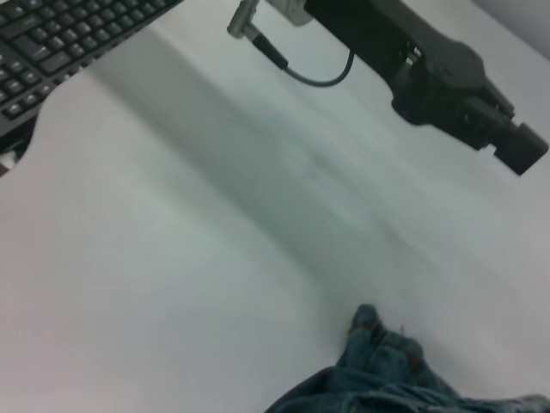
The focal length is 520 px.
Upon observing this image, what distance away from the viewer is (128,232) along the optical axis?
288 millimetres

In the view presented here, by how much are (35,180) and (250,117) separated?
141 mm

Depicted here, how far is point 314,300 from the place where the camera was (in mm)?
307

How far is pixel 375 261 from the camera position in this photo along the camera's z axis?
1.099 feet

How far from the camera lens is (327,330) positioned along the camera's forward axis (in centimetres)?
30.1

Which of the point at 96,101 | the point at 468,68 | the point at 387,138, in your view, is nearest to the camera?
the point at 468,68

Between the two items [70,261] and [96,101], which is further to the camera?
[96,101]

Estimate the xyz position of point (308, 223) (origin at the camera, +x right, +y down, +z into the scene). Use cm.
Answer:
(1.8, 1.0, 33.1)

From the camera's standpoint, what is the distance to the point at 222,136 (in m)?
0.34

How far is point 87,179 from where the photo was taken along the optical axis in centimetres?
29.5

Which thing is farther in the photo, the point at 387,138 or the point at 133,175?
the point at 387,138

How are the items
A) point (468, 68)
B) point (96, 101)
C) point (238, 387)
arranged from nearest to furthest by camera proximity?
point (468, 68) → point (238, 387) → point (96, 101)

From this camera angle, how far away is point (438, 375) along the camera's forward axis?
310mm

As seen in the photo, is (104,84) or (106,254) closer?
(106,254)

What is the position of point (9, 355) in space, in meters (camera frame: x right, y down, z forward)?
(-0.124, 0.068, 0.241)

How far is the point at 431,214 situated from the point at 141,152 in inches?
8.00

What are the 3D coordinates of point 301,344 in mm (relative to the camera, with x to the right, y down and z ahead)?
(11, 76, 291)

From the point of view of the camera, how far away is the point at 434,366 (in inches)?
12.34

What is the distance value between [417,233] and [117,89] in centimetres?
21.9

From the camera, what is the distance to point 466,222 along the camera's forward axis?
37.9cm

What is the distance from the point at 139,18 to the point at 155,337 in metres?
0.22

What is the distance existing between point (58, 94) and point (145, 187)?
0.254 ft

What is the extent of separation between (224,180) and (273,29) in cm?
14.8
